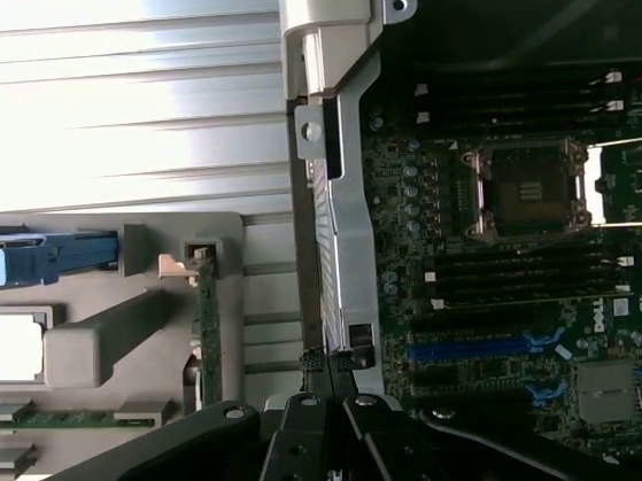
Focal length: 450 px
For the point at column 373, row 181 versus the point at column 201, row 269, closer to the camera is the point at column 201, row 269.
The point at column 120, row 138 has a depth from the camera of 13.8 inches.
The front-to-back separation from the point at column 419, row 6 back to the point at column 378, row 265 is 5.7 inches.
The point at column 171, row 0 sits 13.6 inches from the camera.
